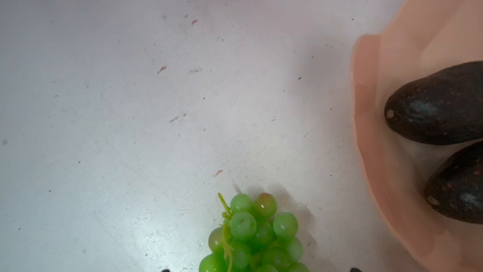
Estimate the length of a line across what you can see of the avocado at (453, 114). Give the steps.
True size ≈ 5.5 cm
Endpoints: (443, 69), (460, 142)
Size in the image = √((460 − 443)² + (142 − 69)²) = 75 px
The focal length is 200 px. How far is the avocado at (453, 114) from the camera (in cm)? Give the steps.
Distance = focal length × true size / size in the image = 200 × 5.5 / 75 = 14.7 cm
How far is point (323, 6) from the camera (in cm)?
22.8
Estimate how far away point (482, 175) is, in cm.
13.6
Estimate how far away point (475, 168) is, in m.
0.139
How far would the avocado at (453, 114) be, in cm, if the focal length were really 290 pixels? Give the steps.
Distance = focal length × true size / size in the image = 290 × 5.5 / 75 = 21.3 cm
